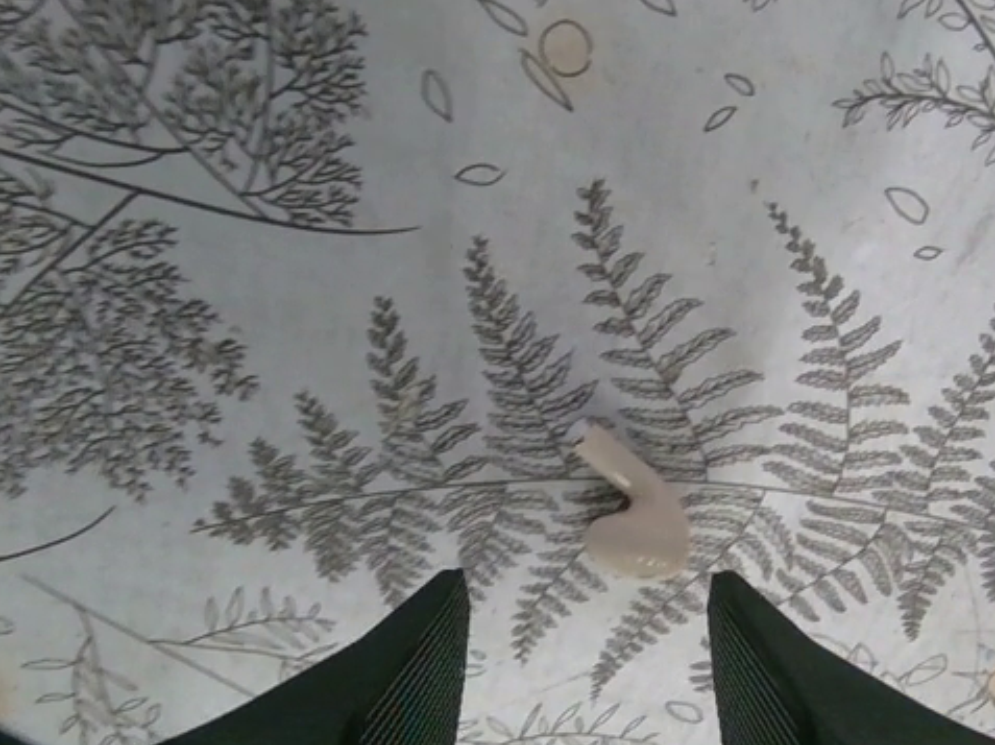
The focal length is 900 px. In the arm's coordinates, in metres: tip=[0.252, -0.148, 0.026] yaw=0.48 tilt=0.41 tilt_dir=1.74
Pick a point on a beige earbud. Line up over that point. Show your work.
Beige earbud: pixel (641, 541)
Going straight down, the gripper lands at: (581, 530)
Error right in the picture ≈ 0.011 m
Error up in the picture ≈ -0.002 m
Picture right, in the arm's axes = (cos(yaw), sin(yaw)) = (cos(0.48), sin(0.48)) = (0.887, 0.462)
Picture up, in the arm's axes = (-sin(yaw), cos(yaw)) = (-0.462, 0.887)
Move = error right × picture right + error up × picture up = 0.011 × (0.887, 0.462) + (-0.002) × (-0.462, 0.887) = (0.011, 0.003) m
New position = tip + move = (0.252, -0.148) + (0.011, 0.003) = (0.263, -0.145) m
Length of the move = √(0.011² + 0.003²) = 0.011 m
Lined up before the move (within 0.02 m)? 0.011 < 0.02, so yes
